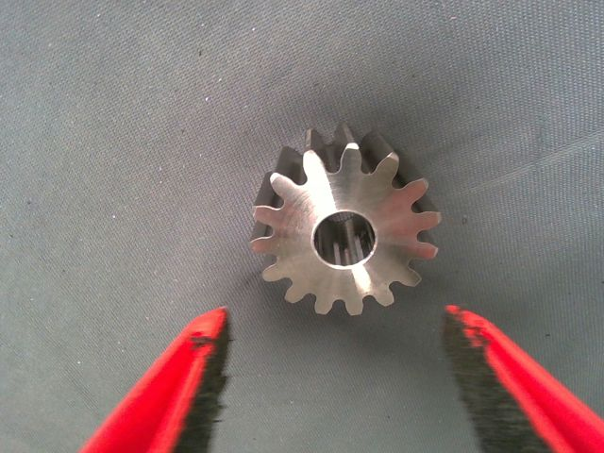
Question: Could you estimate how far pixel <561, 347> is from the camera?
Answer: Pixel <561, 347> sits about 14.5 centimeters away.

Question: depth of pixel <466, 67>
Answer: Pixel <466, 67> sits about 10.5 centimeters away.

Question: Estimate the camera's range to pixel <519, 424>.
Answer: Around 6.7 centimeters.

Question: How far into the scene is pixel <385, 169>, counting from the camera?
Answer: 9.1 centimeters from the camera.

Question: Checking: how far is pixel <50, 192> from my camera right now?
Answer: 12.4 centimeters or so.

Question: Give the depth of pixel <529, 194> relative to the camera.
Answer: 11.9 centimeters or so.

